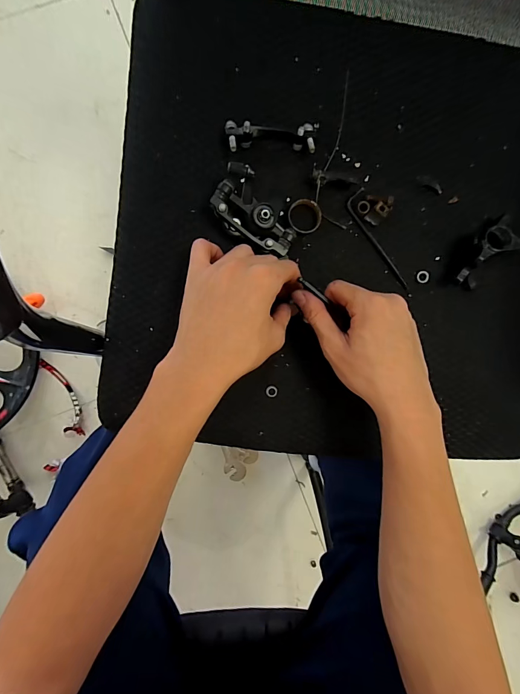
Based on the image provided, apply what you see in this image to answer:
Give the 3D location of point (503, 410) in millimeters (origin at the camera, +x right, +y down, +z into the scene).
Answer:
(254, 66, 357)

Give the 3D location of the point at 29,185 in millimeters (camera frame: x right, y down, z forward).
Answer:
(-501, -351, 741)

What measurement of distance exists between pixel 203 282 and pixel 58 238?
665 mm

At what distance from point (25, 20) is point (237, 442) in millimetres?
934

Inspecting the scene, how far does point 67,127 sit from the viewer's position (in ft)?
2.406

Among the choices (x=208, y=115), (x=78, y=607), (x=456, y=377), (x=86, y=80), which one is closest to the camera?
(x=78, y=607)

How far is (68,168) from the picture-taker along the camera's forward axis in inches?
29.60

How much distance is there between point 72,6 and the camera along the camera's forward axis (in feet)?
2.230

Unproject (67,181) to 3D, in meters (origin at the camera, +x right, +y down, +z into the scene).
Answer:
(-0.426, -0.366, 0.756)

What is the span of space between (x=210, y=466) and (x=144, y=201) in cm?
66.4

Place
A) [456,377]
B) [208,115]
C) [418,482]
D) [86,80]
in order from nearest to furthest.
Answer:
[418,482] < [208,115] < [456,377] < [86,80]

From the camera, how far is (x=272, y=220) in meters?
0.310

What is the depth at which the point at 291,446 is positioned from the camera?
0.352m

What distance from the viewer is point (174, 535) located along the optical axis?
2.672 ft

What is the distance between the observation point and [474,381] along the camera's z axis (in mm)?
355

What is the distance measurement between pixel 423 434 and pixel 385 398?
0.125 feet

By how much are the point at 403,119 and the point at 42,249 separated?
0.750 meters

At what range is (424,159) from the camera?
1.125ft

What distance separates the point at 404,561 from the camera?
0.261 metres

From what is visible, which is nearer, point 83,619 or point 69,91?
point 83,619

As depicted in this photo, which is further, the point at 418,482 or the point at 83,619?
the point at 418,482

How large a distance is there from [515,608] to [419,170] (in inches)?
46.40
